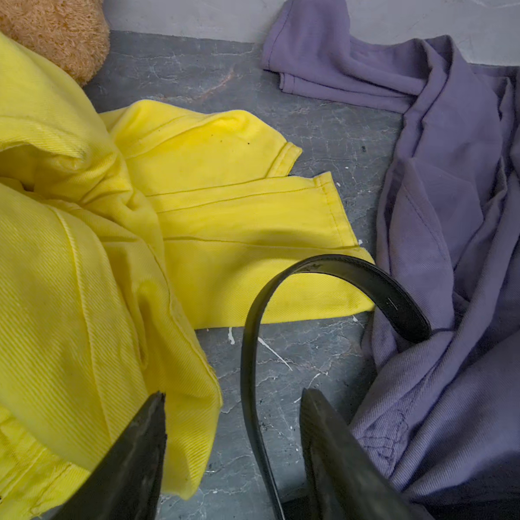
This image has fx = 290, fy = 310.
Input: Which way should the end effector shift to line up with the belt @ [336, 267], left or right? Use a full sentence.
Output: In the photo, the belt @ [336, 267] is found to the right of the gripper.
Input: How far to go forward till I'm level with the belt @ [336, 267]? Give it in millimeters. A rough figure will do. Use a full sentence.
Output: The forward offset of the belt @ [336, 267] from the gripper's fingertips along the gripper's axis is 154 millimetres.
